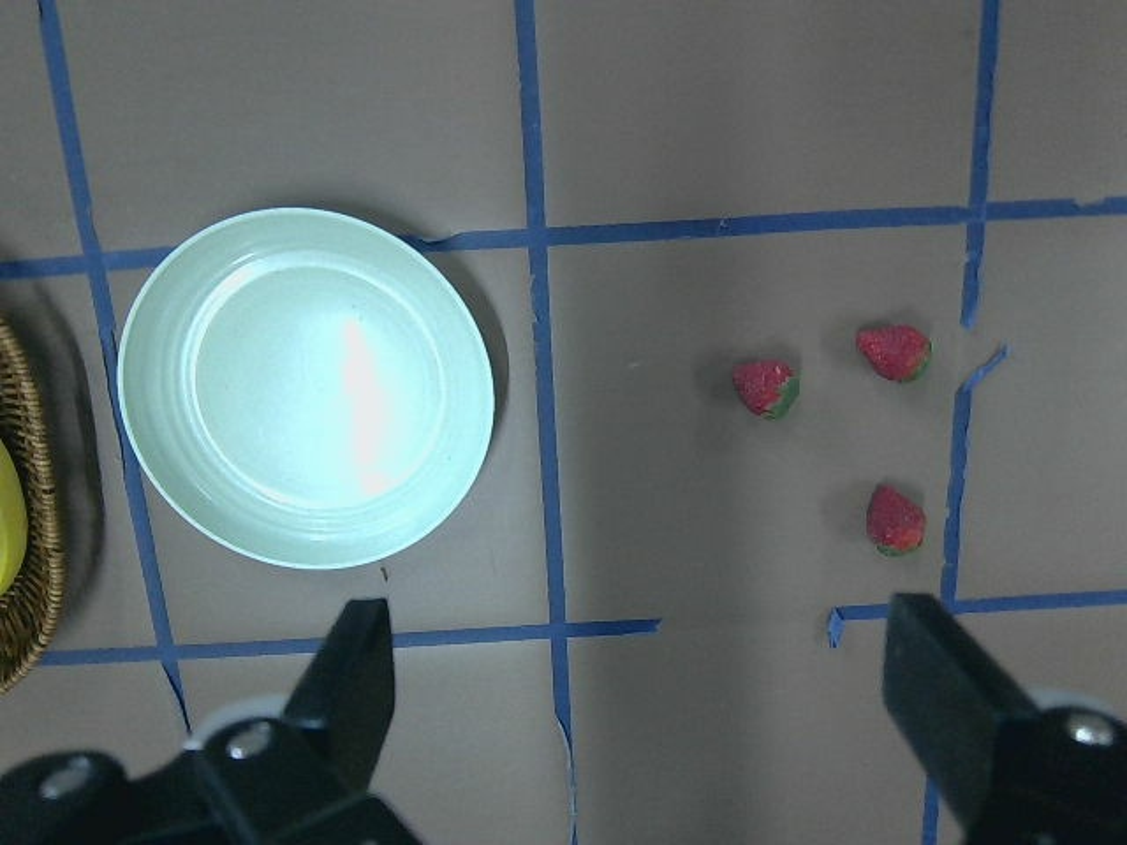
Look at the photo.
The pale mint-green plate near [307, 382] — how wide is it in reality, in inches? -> 8 inches
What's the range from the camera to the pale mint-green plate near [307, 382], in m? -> 0.46 meters
